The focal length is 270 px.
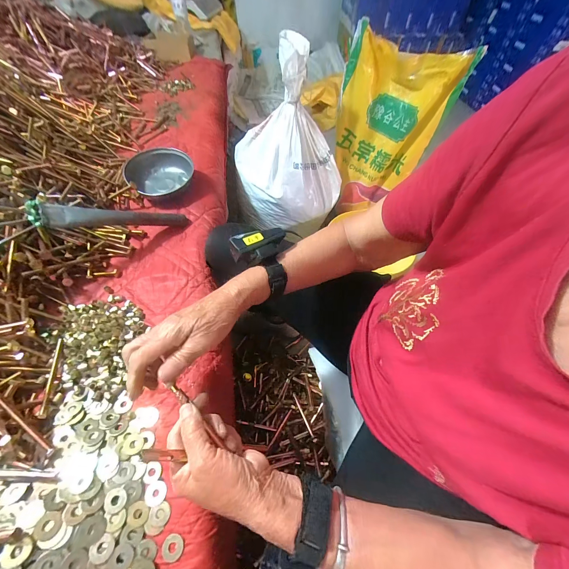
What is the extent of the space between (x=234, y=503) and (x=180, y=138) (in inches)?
32.85

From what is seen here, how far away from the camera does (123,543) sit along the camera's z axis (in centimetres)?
27.3

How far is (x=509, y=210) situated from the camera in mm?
208

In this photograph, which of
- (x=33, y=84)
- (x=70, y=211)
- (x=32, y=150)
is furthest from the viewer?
(x=33, y=84)

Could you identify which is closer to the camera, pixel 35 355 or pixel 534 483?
pixel 534 483

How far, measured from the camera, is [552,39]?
1409 mm

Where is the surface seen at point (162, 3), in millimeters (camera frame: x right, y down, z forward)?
(-630, -1451, 1384)

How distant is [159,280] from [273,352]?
0.446 m

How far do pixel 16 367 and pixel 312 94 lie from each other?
5.991ft

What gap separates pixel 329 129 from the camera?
174.7 cm

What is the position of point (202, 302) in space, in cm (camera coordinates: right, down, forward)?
(-9.1, 2.1, 29.7)

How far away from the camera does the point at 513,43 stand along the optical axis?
1.514 meters

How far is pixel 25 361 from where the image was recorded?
1.162ft

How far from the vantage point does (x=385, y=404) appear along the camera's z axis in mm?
334

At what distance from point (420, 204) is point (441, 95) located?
22.55 inches

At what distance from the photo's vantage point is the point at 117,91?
0.862 m

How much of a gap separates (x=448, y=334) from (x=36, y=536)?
1.418 ft

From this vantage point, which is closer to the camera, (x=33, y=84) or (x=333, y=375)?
(x=333, y=375)

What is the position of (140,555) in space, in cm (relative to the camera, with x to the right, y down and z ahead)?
(-14.5, 27.3, 27.0)

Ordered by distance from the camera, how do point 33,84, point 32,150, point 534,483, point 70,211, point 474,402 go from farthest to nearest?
point 33,84 → point 32,150 → point 70,211 → point 474,402 → point 534,483

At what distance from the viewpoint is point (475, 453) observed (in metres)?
0.229

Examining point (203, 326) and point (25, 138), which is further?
point (25, 138)

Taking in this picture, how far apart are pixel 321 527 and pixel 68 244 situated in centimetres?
53.1
